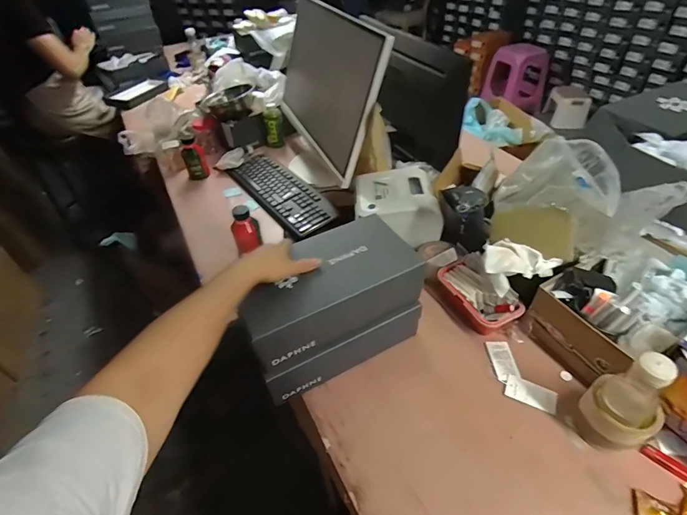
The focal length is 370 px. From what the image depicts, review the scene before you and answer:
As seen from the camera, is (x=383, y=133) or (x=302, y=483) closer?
(x=383, y=133)

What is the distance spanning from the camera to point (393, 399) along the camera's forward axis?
632 mm

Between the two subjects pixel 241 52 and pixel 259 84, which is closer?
pixel 259 84

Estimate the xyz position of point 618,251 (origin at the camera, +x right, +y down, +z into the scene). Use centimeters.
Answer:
(52.4, -1.1, 70.1)

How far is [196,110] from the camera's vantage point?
1316mm

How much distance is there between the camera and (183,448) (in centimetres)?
121.5

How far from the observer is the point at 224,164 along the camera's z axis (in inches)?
45.90

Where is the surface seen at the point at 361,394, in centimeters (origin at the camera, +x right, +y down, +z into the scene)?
(3.2, 24.0, 64.1)

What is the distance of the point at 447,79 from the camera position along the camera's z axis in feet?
2.834

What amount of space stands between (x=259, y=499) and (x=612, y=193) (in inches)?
48.91

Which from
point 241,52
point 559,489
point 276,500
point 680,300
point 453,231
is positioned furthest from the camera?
point 241,52

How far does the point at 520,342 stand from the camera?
0.696m

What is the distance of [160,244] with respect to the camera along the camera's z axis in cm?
162.9

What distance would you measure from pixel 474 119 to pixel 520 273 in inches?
58.70

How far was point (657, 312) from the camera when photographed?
621mm

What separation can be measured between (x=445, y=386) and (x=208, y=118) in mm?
1143

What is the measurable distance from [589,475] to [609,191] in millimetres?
448

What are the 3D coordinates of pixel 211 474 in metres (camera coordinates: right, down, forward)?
(-0.423, 0.700, 1.184)

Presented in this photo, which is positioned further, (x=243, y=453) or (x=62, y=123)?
(x=62, y=123)

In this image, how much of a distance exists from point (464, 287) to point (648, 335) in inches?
11.68

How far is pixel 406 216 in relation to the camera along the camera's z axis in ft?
2.690

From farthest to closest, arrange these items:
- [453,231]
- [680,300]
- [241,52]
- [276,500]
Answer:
[241,52]
[276,500]
[453,231]
[680,300]

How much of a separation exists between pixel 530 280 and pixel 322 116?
826 mm
